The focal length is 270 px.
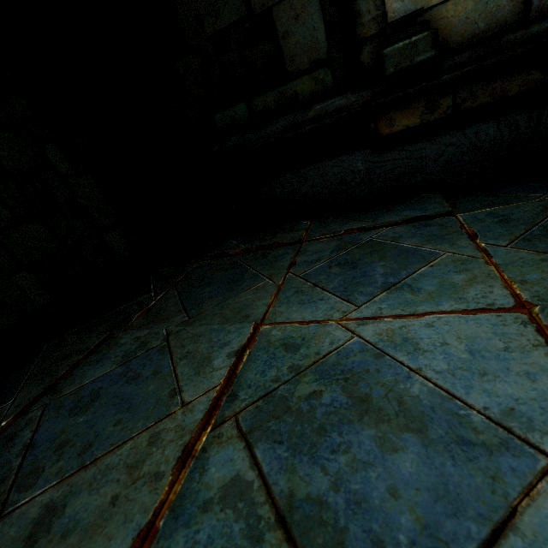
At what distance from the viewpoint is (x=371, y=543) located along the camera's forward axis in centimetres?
53

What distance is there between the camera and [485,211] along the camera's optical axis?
62.4 inches

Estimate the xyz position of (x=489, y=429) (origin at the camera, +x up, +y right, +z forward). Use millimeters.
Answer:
(-358, 496, 631)

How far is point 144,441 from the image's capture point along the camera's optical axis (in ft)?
2.85

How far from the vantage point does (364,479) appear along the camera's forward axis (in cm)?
62

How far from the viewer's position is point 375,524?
549 mm

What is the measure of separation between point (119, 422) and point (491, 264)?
158 cm

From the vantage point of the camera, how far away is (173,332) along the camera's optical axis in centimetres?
142

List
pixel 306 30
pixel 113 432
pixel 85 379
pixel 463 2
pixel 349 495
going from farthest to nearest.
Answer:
pixel 306 30 > pixel 463 2 > pixel 85 379 > pixel 113 432 > pixel 349 495

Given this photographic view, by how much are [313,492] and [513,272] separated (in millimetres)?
1072

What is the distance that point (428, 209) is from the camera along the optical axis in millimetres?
1799

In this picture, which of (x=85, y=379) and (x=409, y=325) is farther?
(x=85, y=379)

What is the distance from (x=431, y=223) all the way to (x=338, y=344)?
112cm

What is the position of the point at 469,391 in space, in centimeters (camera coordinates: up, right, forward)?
(-31, 51, 72)

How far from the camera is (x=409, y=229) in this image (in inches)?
67.1

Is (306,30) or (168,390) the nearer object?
(168,390)

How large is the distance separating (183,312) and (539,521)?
157cm

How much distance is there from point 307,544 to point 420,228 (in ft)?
5.28

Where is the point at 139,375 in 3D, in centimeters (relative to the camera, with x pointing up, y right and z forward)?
(-44, -58, 118)

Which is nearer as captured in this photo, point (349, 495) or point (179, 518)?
point (349, 495)

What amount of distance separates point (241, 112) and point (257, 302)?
1.87 m

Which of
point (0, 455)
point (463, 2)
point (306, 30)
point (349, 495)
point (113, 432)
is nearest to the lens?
point (349, 495)

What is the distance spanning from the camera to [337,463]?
667 mm
